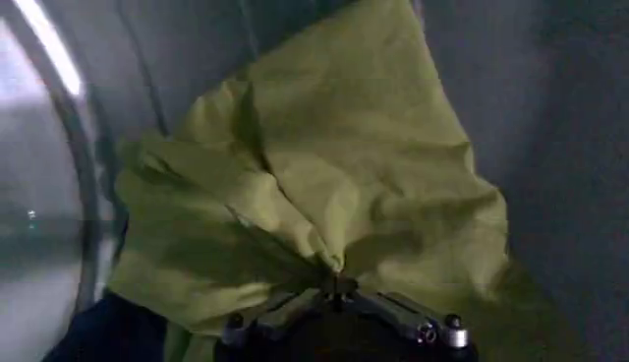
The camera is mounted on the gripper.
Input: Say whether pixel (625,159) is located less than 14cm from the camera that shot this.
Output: No.
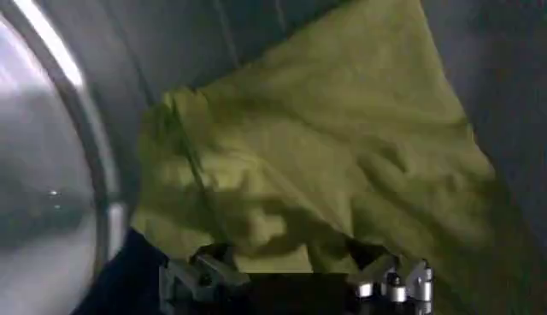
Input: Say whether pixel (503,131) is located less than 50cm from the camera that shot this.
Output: Yes.
